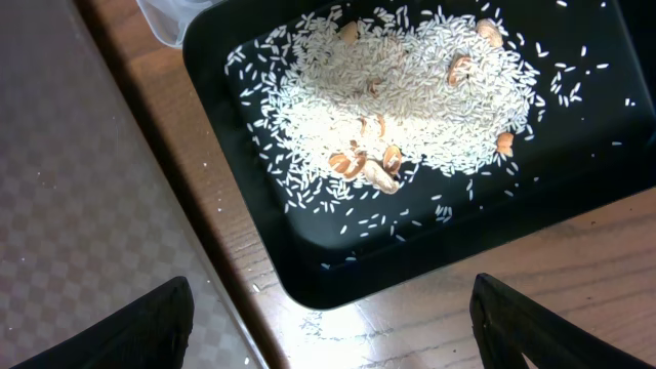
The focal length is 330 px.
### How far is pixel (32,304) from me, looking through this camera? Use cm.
25.0 cm.

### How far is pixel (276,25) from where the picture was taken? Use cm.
21.6 cm.

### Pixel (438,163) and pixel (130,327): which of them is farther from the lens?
Pixel (438,163).

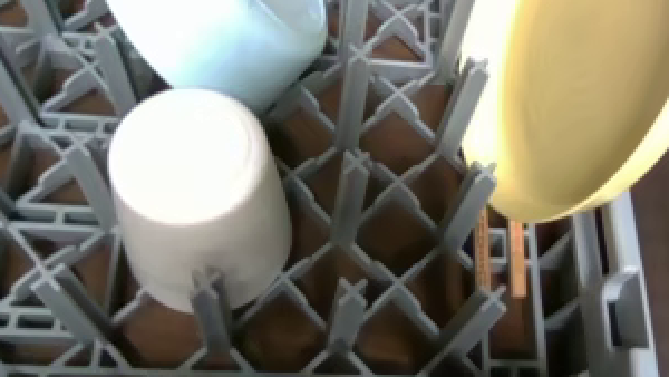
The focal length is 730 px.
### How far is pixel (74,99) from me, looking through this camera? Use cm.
39.2 cm.

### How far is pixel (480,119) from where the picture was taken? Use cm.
37.3 cm.

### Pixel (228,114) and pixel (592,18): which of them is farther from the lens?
Pixel (592,18).

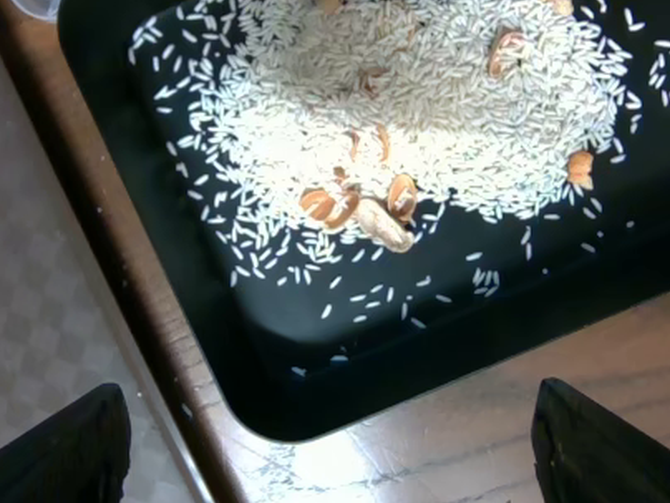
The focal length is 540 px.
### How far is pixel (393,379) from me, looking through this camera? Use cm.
21.2 cm.

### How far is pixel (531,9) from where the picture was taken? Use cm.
21.4 cm.

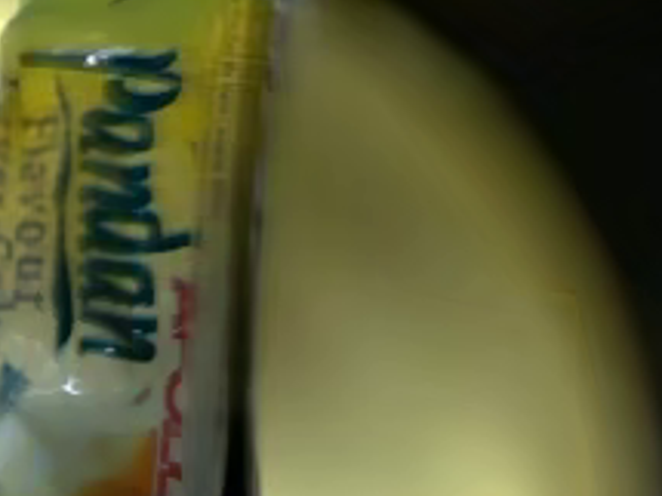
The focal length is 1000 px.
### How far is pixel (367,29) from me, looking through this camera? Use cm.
19.8 cm.

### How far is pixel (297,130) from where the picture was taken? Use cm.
18.1 cm.

